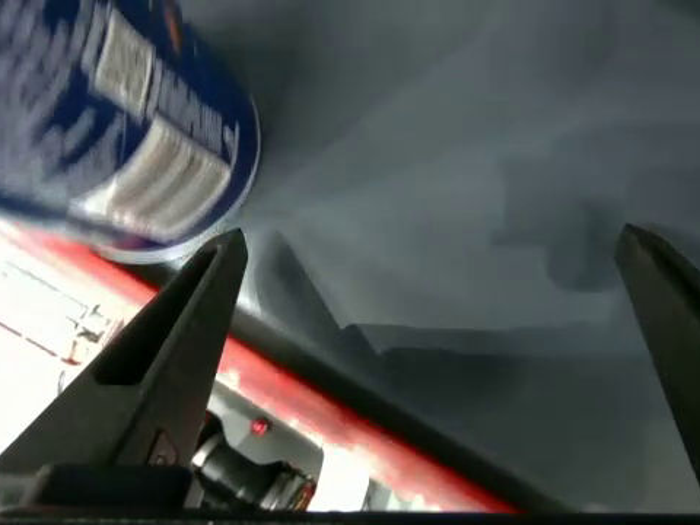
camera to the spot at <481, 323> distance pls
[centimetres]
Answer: 12.5 centimetres
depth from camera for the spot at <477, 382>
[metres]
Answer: 0.123 metres
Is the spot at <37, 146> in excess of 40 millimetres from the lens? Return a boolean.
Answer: true
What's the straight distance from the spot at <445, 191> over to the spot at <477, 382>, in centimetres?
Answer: 5.2 centimetres
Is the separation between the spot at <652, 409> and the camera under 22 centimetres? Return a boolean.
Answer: true
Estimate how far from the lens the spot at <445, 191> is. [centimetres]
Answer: 13.1 centimetres
